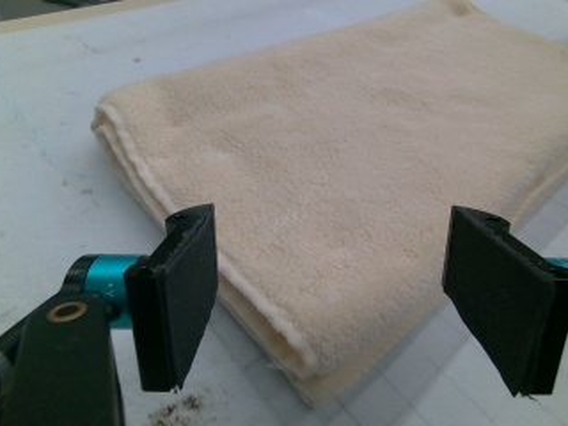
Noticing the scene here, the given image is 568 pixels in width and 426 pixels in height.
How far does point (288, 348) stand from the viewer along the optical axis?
0.419 feet

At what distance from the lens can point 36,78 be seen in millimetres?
272

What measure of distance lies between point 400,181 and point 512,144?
7.4 cm

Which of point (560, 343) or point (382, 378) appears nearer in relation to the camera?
point (560, 343)

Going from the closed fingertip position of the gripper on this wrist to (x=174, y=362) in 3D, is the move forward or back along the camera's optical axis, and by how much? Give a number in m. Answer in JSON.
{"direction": "back", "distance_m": 0.040}

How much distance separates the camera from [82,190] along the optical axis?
20.2cm

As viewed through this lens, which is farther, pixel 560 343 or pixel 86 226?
pixel 86 226

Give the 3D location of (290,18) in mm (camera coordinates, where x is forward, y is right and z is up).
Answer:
(373, 6, 189)

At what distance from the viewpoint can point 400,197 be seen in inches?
6.96

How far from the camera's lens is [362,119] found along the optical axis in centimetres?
22.2

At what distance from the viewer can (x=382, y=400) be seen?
14.0cm

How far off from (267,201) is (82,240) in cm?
8.8

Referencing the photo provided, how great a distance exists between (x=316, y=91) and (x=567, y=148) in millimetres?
149

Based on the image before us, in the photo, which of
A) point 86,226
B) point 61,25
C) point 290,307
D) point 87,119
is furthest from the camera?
point 61,25

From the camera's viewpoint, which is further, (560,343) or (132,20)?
(132,20)

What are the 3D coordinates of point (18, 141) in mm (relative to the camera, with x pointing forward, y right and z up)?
(225, -153, 42)

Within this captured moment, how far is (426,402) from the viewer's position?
0.461 feet

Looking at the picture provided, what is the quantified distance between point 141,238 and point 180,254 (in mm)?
117

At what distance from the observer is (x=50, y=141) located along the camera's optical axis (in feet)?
0.74

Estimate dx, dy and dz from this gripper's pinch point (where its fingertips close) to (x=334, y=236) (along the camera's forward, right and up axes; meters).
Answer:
(0.047, 0.008, -0.002)

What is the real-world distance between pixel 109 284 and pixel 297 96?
0.18 m

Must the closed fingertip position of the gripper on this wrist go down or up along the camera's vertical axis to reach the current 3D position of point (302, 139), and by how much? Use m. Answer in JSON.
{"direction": "up", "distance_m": 0.047}

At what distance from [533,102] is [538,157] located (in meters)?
0.07

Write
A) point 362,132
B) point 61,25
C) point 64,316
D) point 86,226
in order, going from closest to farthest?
point 64,316
point 86,226
point 362,132
point 61,25

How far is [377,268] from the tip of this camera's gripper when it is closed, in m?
0.04

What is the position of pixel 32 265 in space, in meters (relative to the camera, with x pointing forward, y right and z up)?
(0.171, -0.110, -0.023)

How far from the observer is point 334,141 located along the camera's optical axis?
0.21 metres
